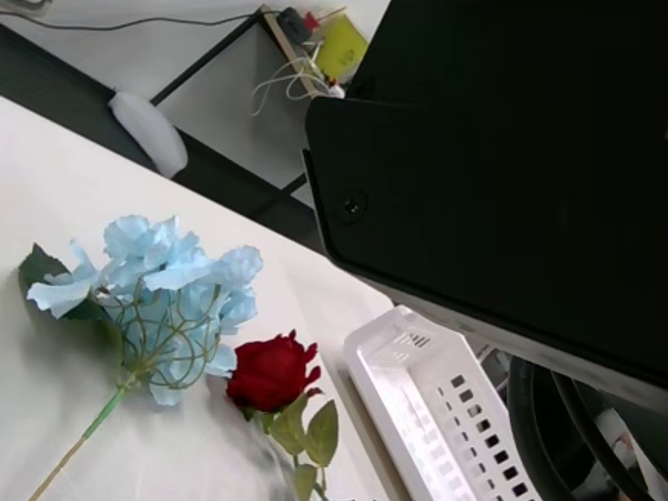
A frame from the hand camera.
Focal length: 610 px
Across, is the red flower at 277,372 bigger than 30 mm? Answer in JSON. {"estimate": true}
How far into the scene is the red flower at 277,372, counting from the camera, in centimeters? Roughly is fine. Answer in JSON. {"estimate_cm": 52}
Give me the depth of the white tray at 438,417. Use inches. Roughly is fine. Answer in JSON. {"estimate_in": 37}
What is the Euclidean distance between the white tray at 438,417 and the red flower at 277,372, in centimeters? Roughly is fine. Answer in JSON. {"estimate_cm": 48}
